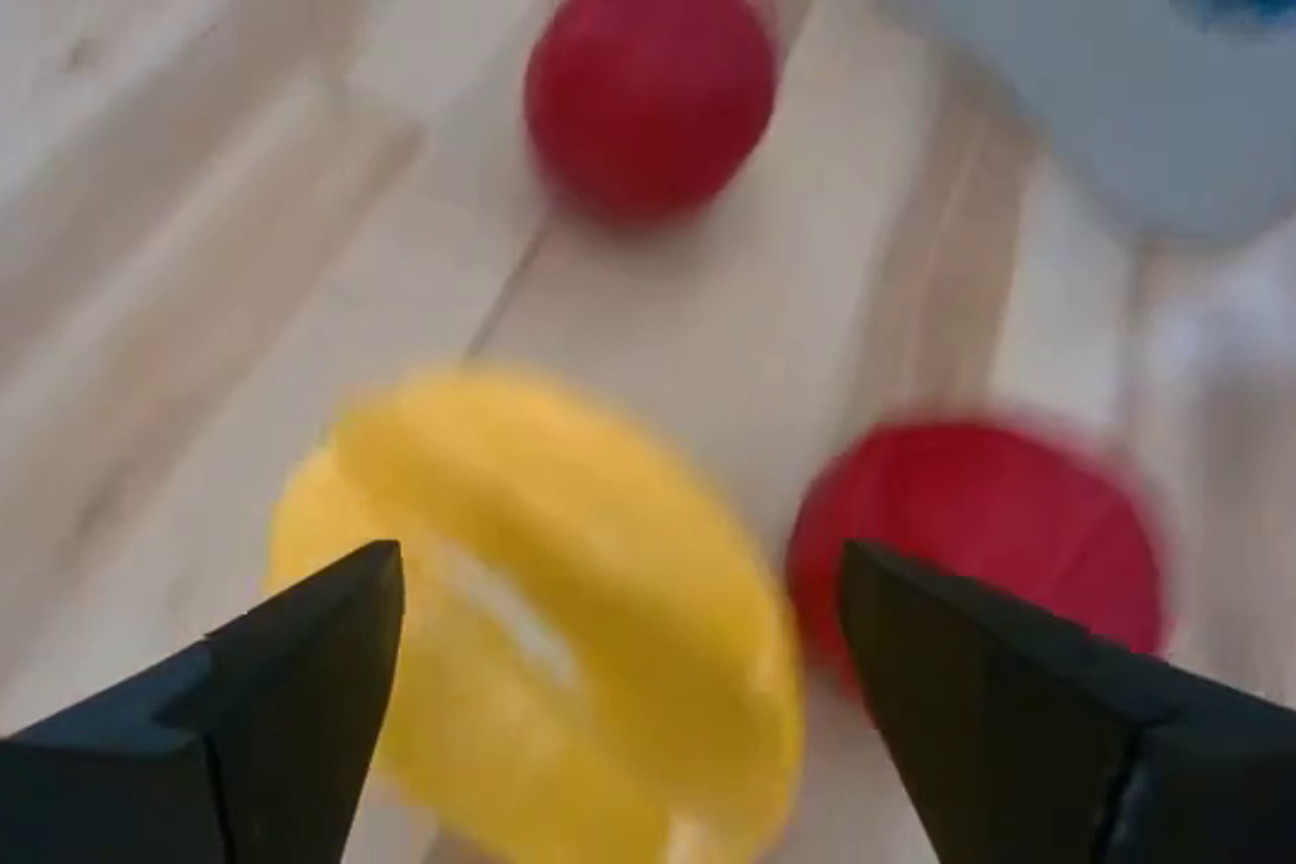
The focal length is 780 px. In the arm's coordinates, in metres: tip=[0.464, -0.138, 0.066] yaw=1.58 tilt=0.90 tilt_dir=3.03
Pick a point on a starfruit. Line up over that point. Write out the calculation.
Starfruit: pixel (555, 598)
Spot straight below the gripper: (608, 610)
Gap right in the image ≈ -0.009 m
Gap up in the image ≈ 0.002 m
Image right, in the arm's axes = (cos(yaw), sin(yaw)) = (cos(1.58), sin(1.58)) = (-0.009, 1.000)
Image up, in the arm's axes = (-sin(yaw), cos(yaw)) = (-1.000, -0.009)
Move = gap right × image right + gap up × image up = -0.009 × (-0.009, 1.000) + 0.002 × (-1.000, -0.009) = (-0.002, -0.009) m
Target = tip + move = (0.464, -0.138) + (-0.002, -0.009) = (0.462, -0.147) m
Length of the move = √((-0.002)² + (-0.009)²) = 0.009 m
Lined up before the move (within 0.02 m)? 0.009 < 0.02, so yes
